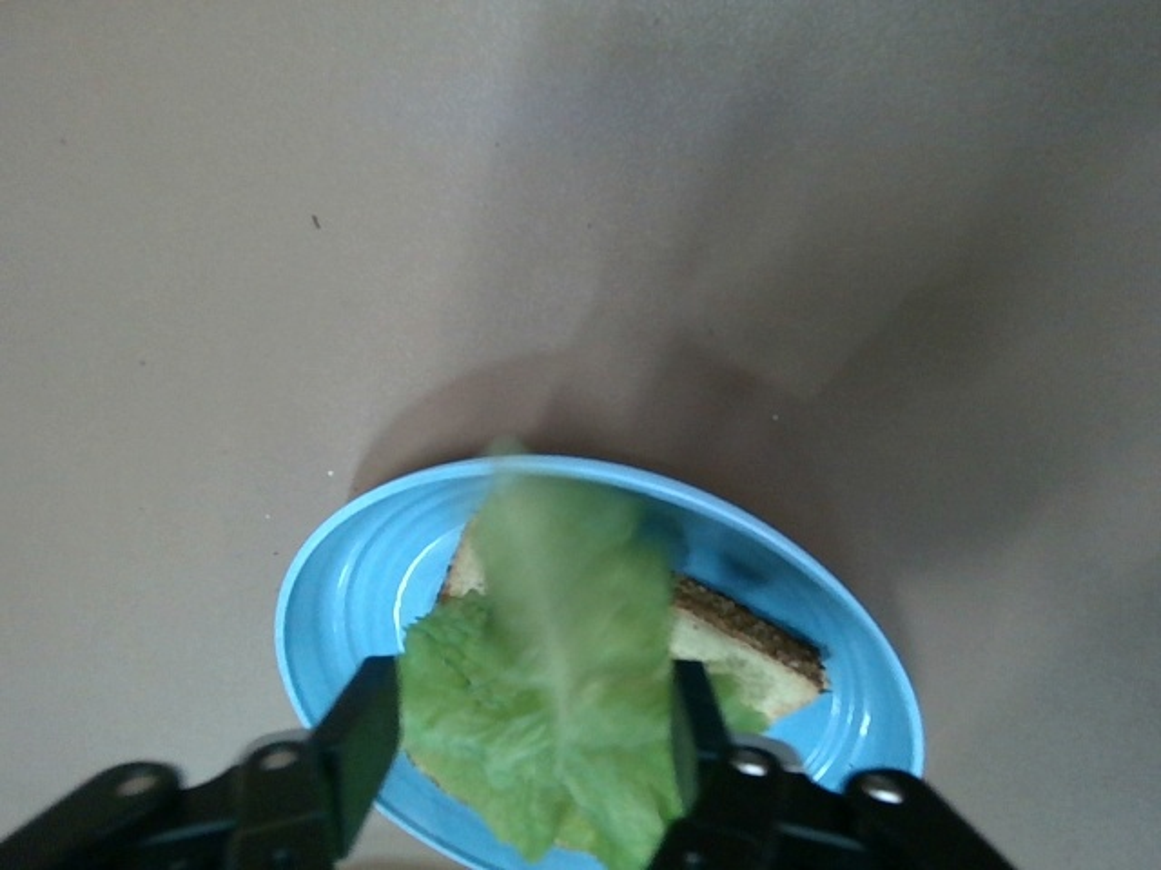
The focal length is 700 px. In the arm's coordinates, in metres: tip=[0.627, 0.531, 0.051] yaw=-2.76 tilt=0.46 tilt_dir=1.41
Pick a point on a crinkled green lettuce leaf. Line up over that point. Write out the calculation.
Crinkled green lettuce leaf: at (563, 689)
Going straight down, the gripper lands at: (567, 617)
Gap right in the picture ~ -0.002 m
Gap up in the picture ~ -0.025 m
Picture right, in the arm's axes = (cos(yaw), sin(yaw)) = (cos(-2.76), sin(-2.76)) = (-0.928, -0.372)
Picture up, in the arm's axes = (-sin(yaw), cos(yaw)) = (0.372, -0.928)
Move = gap right * picture right + gap up * picture up = -0.002 * (-0.928, -0.372) + (-0.025) * (0.372, -0.928) = (-0.007, 0.024) m
New position = tip + move = (0.627, 0.531) + (-0.007, 0.024) = (0.620, 0.555) m
Length of the move = sqrt((-0.007)**2 + 0.024**2) = 0.025 m
Lined up to begin with (within 0.02 m)? 0.025 >= 0.02, so no
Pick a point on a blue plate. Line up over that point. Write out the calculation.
Blue plate: at (345, 600)
Going straight down, the gripper lands at: (567, 617)
Gap right in the picture ~ -0.076 m
Gap up in the picture ~ -0.021 m (as if seen from straight overhead; perspective puts the point's pixel above the landing spot)
Picture right, in the arm's axes = (cos(yaw), sin(yaw)) = (cos(-2.76), sin(-2.76)) = (-0.928, -0.372)
Picture up, in the arm's axes = (-sin(yaw), cos(yaw)) = (0.372, -0.928)
Move = gap right * picture right + gap up * picture up = -0.076 * (-0.928, -0.372) + (-0.021) * (0.372, -0.928) = (0.063, 0.048) m
New position = tip + move = (0.627, 0.531) + (0.063, 0.048) = (0.690, 0.579) m
Length of the move = sqrt(0.063**2 + 0.048**2) = 0.079 m
Lined up to begin with (within 0.02 m)? 0.079 >= 0.02, so no
